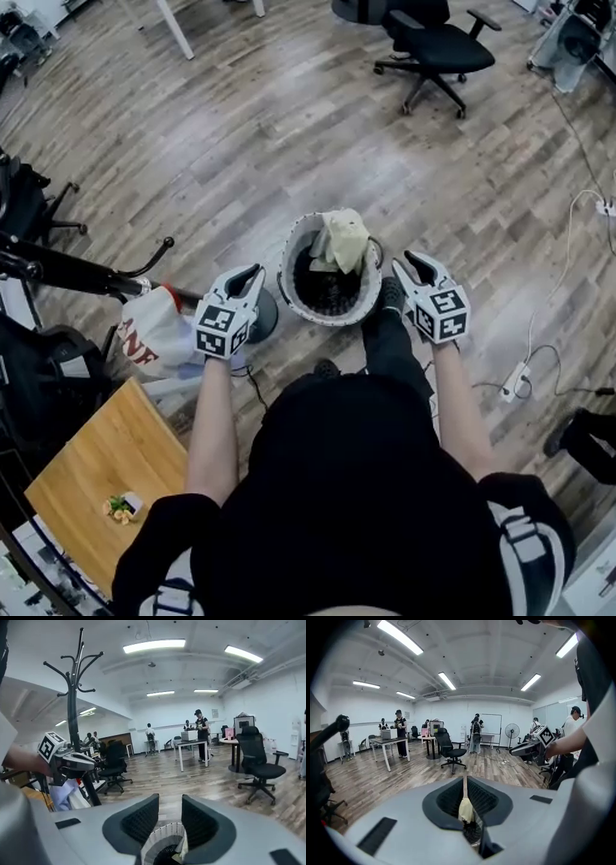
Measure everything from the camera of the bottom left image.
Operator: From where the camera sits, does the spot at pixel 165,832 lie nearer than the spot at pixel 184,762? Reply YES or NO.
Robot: YES.
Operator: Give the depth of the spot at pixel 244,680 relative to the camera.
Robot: 2.18 m.
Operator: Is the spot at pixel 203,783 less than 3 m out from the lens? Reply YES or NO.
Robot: YES.
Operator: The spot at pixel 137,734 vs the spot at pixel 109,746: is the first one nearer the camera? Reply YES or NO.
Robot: NO.
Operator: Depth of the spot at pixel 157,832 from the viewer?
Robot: 0.46 m.
